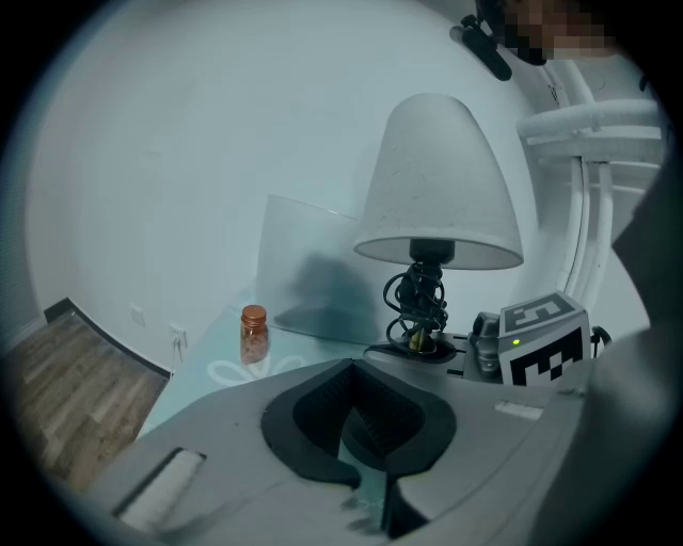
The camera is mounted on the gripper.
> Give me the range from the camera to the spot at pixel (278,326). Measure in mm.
283 millimetres.
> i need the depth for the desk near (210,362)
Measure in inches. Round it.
7 inches.
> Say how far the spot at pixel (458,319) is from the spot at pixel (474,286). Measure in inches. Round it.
5 inches.
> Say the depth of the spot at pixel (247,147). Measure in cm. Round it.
33 centimetres.
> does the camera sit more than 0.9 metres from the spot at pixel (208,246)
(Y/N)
N.
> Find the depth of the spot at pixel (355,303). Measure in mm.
286 millimetres.
